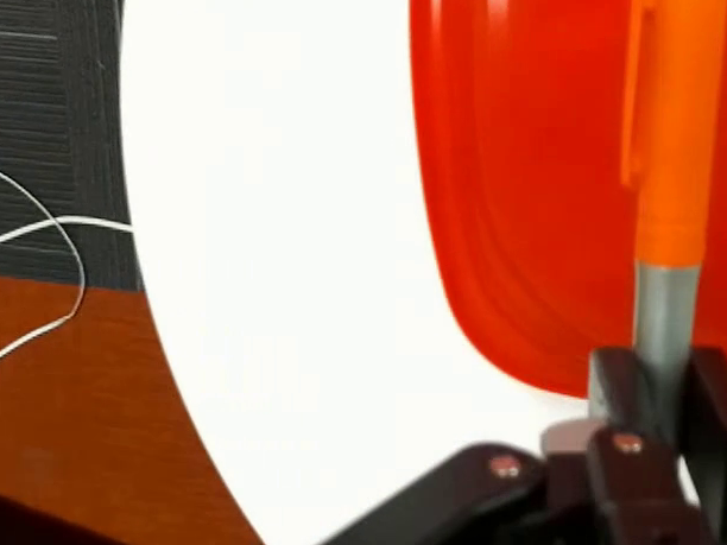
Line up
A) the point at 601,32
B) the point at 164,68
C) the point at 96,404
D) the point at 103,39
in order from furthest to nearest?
1. the point at 96,404
2. the point at 103,39
3. the point at 164,68
4. the point at 601,32

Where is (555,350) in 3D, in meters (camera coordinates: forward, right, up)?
(0.324, 0.073, -0.030)

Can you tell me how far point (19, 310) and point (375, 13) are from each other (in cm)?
114.3

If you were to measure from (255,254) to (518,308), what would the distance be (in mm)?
109

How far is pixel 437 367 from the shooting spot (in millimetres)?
353

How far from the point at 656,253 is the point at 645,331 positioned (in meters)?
0.016

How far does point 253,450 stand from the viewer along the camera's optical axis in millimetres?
392

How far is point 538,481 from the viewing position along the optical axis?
11.5cm

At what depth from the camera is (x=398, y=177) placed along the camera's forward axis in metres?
0.333

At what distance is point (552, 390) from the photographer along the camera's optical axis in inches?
12.97

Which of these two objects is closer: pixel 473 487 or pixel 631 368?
pixel 473 487

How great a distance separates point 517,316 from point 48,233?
106.9cm

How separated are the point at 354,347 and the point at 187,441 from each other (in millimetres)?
1018

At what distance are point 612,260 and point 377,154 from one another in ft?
0.316

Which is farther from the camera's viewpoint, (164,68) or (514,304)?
(164,68)

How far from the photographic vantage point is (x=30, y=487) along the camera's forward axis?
1449 mm

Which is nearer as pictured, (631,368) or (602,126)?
(631,368)

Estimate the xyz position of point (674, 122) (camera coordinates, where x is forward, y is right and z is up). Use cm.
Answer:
(14.8, 5.4, 2.6)

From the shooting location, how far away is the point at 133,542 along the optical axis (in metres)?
1.426

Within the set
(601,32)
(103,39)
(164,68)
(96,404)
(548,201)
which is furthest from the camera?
(96,404)

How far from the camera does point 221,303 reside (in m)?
0.374

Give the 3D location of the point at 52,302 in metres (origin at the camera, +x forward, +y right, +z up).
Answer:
(1.315, -0.431, -0.044)

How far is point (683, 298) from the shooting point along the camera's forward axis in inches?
6.16
